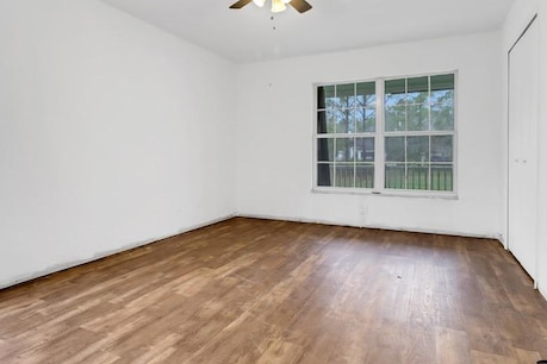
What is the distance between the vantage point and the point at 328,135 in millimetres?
5822

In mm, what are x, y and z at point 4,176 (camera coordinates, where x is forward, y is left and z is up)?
(2812, 2298, 47)

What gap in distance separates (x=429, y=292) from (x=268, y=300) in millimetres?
1372

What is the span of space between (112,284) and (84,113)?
1798mm

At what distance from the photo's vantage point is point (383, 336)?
2.23 m

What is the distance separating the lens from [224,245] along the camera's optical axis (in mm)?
4386

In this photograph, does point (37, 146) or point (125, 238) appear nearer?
point (37, 146)

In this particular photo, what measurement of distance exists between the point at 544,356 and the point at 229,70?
5.60 metres

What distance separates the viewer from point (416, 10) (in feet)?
13.1

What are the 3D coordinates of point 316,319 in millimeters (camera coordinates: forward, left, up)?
(2445, -295, -964)

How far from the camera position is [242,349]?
6.73 ft

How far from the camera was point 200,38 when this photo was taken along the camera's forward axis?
16.1ft

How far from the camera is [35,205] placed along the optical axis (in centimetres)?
307

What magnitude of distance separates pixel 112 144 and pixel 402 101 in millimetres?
4161

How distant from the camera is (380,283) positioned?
3.14m

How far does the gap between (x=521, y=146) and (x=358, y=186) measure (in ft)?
7.76

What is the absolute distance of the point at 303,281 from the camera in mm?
3168

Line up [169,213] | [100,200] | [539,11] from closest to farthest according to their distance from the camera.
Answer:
[539,11], [100,200], [169,213]

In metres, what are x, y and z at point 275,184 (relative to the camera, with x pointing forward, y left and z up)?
(6.16, -0.03, -0.05)

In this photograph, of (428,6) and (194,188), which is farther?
(194,188)

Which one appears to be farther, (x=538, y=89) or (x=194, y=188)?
(x=194, y=188)

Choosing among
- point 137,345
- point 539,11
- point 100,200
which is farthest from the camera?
point 100,200

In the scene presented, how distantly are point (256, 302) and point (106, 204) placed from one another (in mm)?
2186
